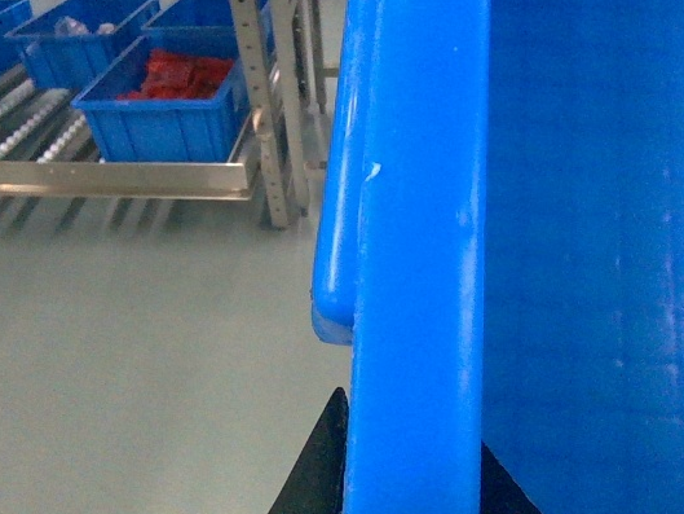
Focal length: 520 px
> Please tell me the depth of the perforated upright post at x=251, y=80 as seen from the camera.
About 122.9 cm.
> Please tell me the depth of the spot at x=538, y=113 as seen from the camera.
About 24.4 cm.
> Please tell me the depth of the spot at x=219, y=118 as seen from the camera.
About 120.9 cm.
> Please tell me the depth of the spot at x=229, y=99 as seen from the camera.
About 127.3 cm.
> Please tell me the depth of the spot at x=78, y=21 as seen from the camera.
About 187.3 cm.
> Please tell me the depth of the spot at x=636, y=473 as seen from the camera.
About 20.1 cm.
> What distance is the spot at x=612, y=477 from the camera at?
About 20.0 cm.
